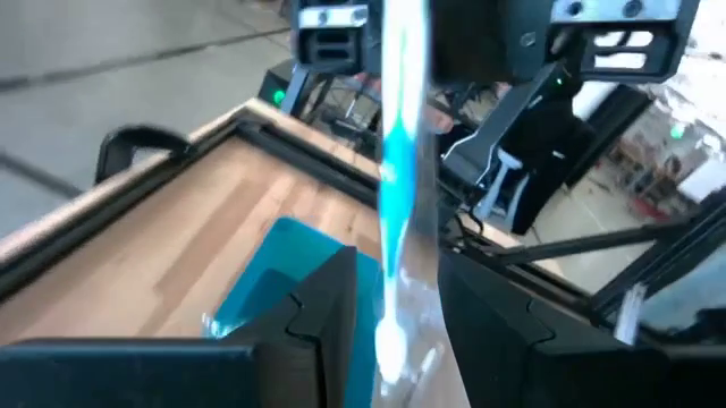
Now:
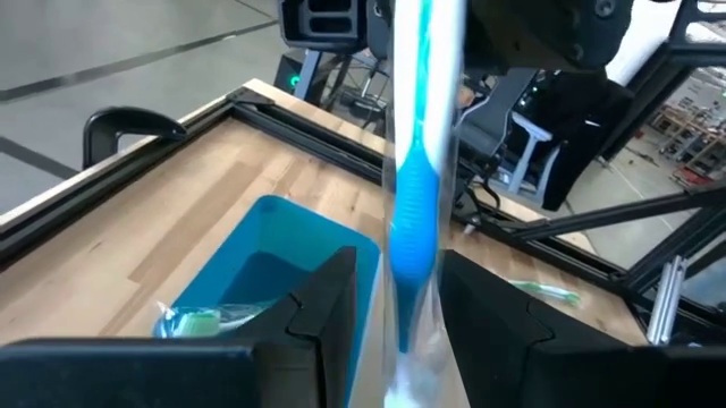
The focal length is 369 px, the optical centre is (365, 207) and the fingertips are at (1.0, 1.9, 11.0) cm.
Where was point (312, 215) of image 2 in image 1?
[318, 235]
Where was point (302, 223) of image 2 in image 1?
[310, 243]
